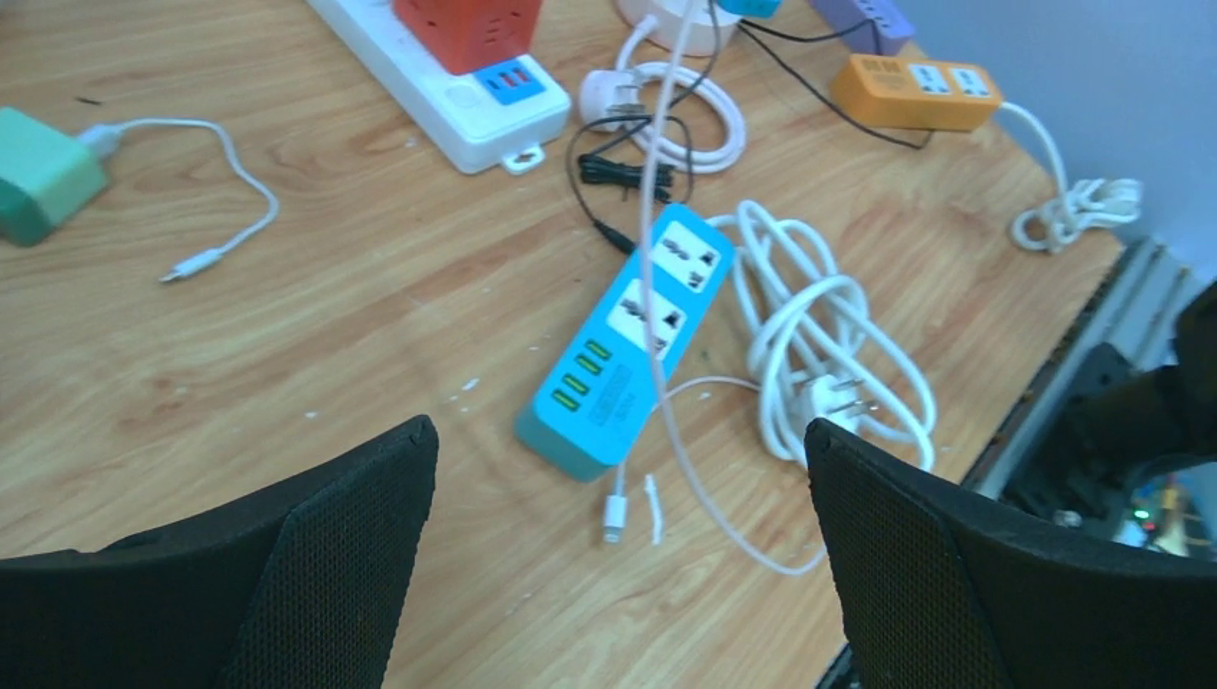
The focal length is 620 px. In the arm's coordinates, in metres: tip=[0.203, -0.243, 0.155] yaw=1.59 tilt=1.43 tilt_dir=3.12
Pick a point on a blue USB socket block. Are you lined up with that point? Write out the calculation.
Blue USB socket block: at (580, 422)
Going straight down, the gripper lands at: (509, 558)
Offset right in the image ~ 0.019 m
Offset up in the image ~ 0.053 m
Image right, in the arm's axes = (cos(yaw), sin(yaw)) = (cos(1.59), sin(1.59)) = (-0.019, 1.000)
Image up, in the arm's axes = (-sin(yaw), cos(yaw)) = (-1.000, -0.019)
Move = offset right * image right + offset up * image up = 0.019 * (-0.019, 1.000) + 0.053 * (-1.000, -0.019) = (-0.053, 0.018) m
New position = tip + move = (0.203, -0.243) + (-0.053, 0.018) = (0.150, -0.225) m
Distance to move = sqrt((-0.053)**2 + 0.018**2) = 0.056 m
Lined up (within 0.02 m)? 0.056 >= 0.02, so no
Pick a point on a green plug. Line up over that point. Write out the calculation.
Green plug: at (52, 172)
Going straight down, the gripper lands at: (509, 558)
Offset right in the image ~ -0.211 m
Offset up in the image ~ 0.126 m
Image right, in the arm's axes = (cos(yaw), sin(yaw)) = (cos(1.59), sin(1.59)) = (-0.019, 1.000)
Image up, in the arm's axes = (-sin(yaw), cos(yaw)) = (-1.000, -0.019)
Move = offset right * image right + offset up * image up = -0.211 * (-0.019, 1.000) + 0.126 * (-1.000, -0.019) = (-0.122, -0.213) m
New position = tip + move = (0.203, -0.243) + (-0.122, -0.213) = (0.081, -0.456) m
Distance to move = sqrt((-0.122)**2 + (-0.213)**2) = 0.245 m
Already lined up (within 0.02 m)? 0.245 >= 0.02, so no
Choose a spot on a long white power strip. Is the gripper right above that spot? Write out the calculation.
Long white power strip: at (488, 114)
Going straight down, the gripper lands at: (509, 558)
Offset right in the image ~ -0.046 m
Offset up in the image ~ 0.224 m
Image right, in the arm's axes = (cos(yaw), sin(yaw)) = (cos(1.59), sin(1.59)) = (-0.019, 1.000)
Image up, in the arm's axes = (-sin(yaw), cos(yaw)) = (-1.000, -0.019)
Move = offset right * image right + offset up * image up = -0.046 * (-0.019, 1.000) + 0.224 * (-1.000, -0.019) = (-0.223, -0.050) m
New position = tip + move = (0.203, -0.243) + (-0.223, -0.050) = (-0.020, -0.293) m
Distance to move = sqrt((-0.223)**2 + (-0.050)**2) = 0.229 m
Lined up (within 0.02 m)? 0.229 >= 0.02, so no
